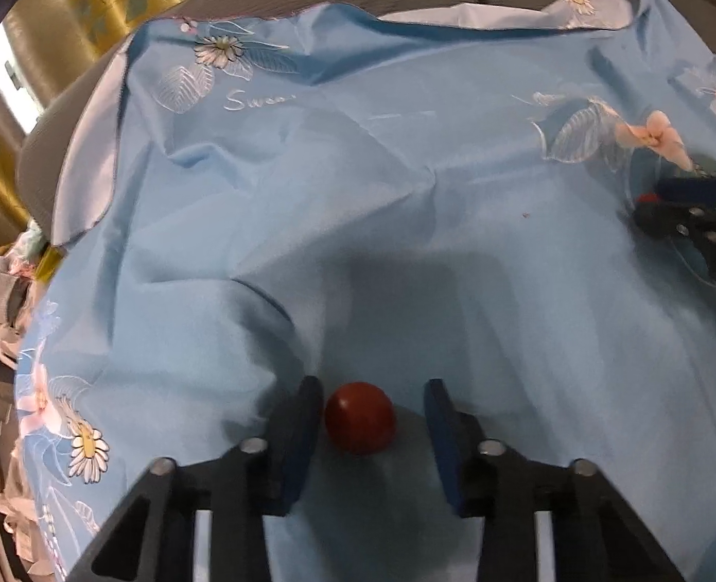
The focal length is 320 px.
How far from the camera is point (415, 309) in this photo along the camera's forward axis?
0.476 feet

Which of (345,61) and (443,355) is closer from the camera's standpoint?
(443,355)

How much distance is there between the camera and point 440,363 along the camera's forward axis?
13.0cm

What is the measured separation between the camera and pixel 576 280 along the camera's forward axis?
132 millimetres

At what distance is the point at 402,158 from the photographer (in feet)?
0.55

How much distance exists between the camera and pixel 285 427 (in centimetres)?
8.6

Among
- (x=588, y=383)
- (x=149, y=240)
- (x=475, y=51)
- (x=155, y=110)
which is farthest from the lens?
(x=475, y=51)

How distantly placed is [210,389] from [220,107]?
1.060ft

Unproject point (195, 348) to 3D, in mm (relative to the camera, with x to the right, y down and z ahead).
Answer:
(-73, 25, 127)

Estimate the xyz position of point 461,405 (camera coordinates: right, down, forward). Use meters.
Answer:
(0.042, 0.047, 0.119)

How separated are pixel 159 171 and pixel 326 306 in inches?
10.03

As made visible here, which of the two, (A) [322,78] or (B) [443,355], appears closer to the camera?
(B) [443,355]

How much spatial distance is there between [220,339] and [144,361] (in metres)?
0.07

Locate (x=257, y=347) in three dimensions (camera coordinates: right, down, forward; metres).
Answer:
(-0.040, 0.022, 0.118)

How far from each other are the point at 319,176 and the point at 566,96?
257 millimetres

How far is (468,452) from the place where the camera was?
0.07 meters

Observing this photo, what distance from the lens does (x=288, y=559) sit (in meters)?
0.09

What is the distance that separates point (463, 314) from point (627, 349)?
0.09 meters

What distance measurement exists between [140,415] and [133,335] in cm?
5.9

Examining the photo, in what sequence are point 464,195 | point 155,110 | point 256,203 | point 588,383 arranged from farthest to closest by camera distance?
point 155,110 → point 256,203 → point 464,195 → point 588,383

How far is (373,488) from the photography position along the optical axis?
0.11 meters

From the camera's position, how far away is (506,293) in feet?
0.46

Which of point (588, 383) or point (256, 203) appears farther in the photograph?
point (256, 203)
